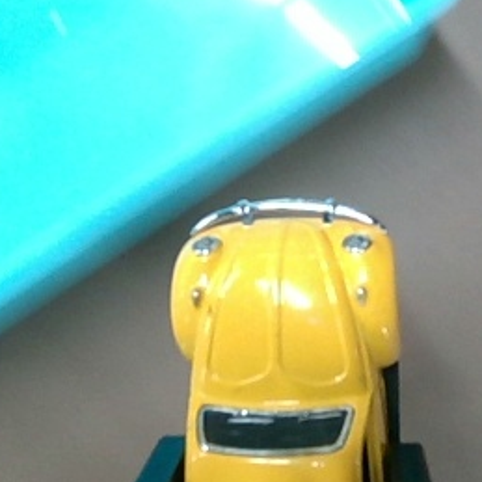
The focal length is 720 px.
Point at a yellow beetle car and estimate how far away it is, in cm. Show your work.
Location: (287, 438)
Endpoints: (187, 443), (387, 429)
Span in pixels = √((387 − 187)² + (443 − 429)²) = 200 px
Physical span ≈ 3.9 cm
Distance = focal length × physical span ÷ span in pixels = 720 × 3.9 ÷ 200 = 14.0 cm
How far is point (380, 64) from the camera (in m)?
0.32
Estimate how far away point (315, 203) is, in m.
0.16
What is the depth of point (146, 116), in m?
0.35
